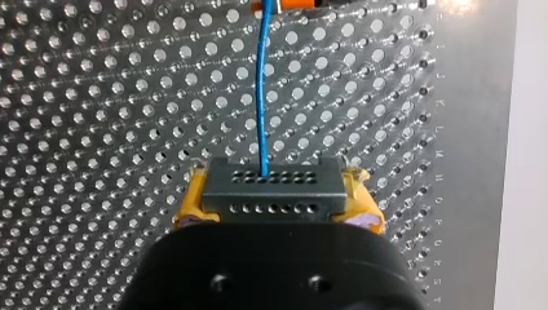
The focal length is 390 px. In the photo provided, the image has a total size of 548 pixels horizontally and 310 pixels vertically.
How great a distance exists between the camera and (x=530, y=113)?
291 mm

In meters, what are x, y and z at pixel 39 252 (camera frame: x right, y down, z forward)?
(-0.226, 0.090, 0.376)

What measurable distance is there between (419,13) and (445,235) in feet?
0.592

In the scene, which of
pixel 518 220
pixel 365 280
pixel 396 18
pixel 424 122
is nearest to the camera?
pixel 365 280

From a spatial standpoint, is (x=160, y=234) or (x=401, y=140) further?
(x=160, y=234)

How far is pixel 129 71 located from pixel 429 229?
0.901ft

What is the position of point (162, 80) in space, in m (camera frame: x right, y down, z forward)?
(-0.086, -0.061, 0.301)

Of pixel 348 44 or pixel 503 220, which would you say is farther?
pixel 503 220

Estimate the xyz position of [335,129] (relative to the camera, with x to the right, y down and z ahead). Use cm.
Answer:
(4.9, -2.3, 30.2)

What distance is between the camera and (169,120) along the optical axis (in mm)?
313

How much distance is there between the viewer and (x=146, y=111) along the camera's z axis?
1.028 feet

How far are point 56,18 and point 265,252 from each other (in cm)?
29.3

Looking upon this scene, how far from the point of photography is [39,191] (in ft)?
1.156

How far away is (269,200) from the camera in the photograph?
121 millimetres

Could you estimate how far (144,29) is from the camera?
0.288 metres

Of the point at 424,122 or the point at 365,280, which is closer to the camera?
the point at 365,280

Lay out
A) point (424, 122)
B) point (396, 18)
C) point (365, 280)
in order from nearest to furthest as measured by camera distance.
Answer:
point (365, 280) < point (396, 18) < point (424, 122)

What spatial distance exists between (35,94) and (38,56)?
3.2 cm

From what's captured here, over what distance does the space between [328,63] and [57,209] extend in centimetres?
27.4

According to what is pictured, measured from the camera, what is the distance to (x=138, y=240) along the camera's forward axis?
0.363 meters

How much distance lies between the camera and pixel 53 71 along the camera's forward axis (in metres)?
0.307

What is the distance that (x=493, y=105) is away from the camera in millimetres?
283

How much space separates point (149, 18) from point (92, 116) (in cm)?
9.5
